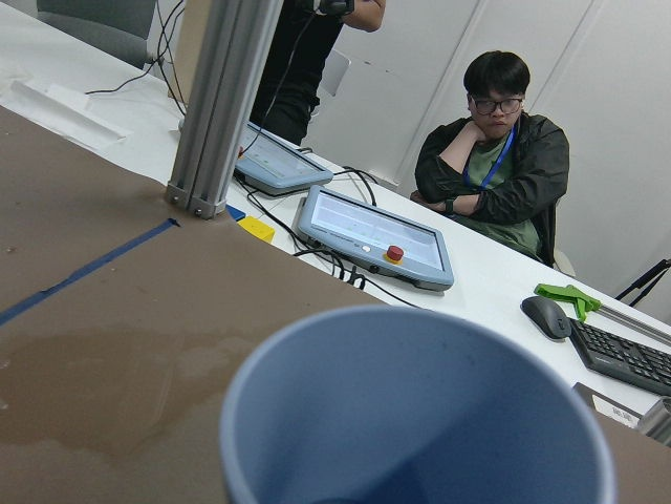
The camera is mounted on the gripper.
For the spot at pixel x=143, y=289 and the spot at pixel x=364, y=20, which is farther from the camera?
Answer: The spot at pixel x=364, y=20
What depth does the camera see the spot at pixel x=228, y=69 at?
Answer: 502 mm
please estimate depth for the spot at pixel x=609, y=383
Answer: 832 mm
